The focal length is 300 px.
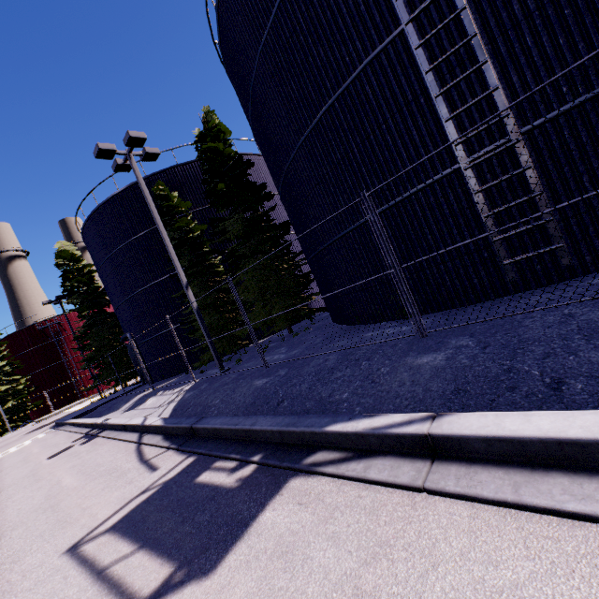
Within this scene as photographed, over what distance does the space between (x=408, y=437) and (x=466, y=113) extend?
6.34 meters

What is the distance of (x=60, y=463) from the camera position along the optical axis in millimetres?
9094

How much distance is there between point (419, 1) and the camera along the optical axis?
5.95m

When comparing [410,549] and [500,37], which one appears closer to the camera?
[410,549]

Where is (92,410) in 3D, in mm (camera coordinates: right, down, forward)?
(-14049, 7516, 20297)

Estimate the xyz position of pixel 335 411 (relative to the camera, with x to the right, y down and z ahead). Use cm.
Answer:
(62, 191, 511)

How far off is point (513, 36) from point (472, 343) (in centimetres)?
557

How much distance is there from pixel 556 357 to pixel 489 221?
3403 millimetres

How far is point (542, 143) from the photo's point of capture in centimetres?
551

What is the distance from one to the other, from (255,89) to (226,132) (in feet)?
20.1

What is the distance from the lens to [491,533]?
193 centimetres

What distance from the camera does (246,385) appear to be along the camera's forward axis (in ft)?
28.0

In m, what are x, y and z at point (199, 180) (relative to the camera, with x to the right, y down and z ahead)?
(-6.35, -7.60, 19.08)

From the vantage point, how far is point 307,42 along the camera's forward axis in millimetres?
7746

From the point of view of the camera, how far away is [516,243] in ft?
19.9

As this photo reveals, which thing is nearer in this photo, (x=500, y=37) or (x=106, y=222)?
(x=500, y=37)

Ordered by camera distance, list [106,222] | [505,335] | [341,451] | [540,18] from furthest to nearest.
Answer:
[106,222], [540,18], [505,335], [341,451]

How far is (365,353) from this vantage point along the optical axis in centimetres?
665

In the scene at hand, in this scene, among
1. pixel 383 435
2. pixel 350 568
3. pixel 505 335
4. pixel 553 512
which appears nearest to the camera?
pixel 553 512

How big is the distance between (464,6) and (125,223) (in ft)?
64.4

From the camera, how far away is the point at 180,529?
11.0 ft

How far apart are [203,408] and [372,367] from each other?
5.49 meters

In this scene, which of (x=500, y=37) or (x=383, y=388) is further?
(x=500, y=37)
